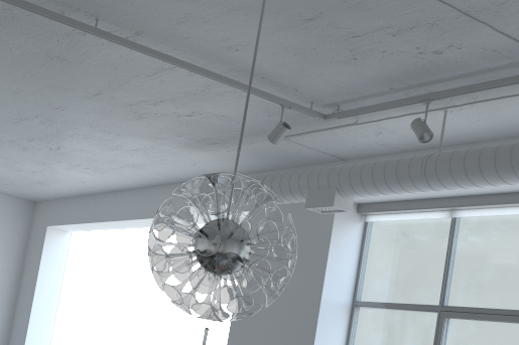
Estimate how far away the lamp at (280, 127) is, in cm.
549.8
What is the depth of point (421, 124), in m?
4.897
